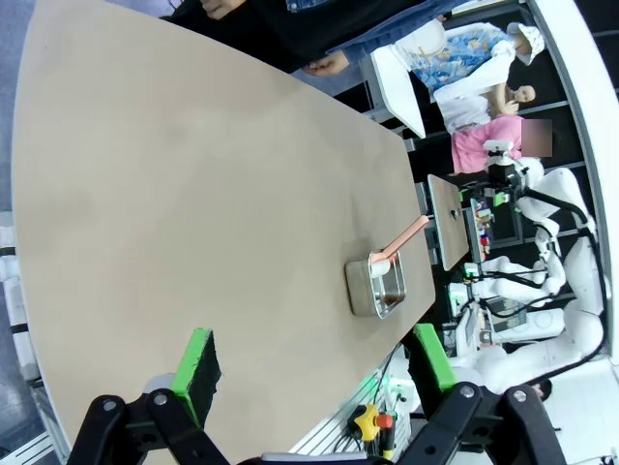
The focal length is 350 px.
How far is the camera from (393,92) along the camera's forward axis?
132.8 cm

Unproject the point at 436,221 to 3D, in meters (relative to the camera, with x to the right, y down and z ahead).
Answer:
(0.769, -0.099, 2.018)

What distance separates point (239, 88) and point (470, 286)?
1.981 m

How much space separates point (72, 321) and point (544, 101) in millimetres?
4746

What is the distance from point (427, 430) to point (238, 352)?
34.0cm

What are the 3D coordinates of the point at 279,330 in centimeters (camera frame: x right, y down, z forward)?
(-4.0, 12.5, 46.2)

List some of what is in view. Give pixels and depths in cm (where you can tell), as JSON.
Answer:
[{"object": "pan", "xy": [379, 286]}, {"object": "table", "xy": [193, 194], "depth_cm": 38.0}]

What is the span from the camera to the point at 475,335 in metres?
2.430

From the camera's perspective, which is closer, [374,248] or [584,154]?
[374,248]

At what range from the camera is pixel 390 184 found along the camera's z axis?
0.962 metres

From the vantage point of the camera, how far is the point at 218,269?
1.289 feet

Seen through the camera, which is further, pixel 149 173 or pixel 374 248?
pixel 374 248

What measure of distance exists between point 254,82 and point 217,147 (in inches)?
6.38

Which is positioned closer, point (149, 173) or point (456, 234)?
point (149, 173)

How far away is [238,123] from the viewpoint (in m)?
0.465

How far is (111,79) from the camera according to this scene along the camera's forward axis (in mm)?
301

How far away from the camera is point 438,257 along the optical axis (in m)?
2.162

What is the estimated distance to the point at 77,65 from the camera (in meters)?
0.265
